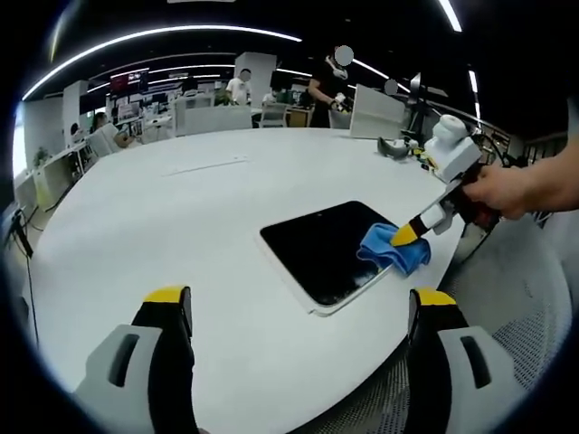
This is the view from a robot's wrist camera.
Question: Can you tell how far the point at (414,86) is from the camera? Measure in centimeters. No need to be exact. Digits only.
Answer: 139

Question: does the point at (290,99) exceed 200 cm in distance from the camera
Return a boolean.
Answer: True

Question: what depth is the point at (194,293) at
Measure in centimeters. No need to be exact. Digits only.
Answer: 18

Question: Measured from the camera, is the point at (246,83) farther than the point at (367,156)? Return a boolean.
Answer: True

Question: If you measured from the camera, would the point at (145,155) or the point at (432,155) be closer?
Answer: point at (432,155)

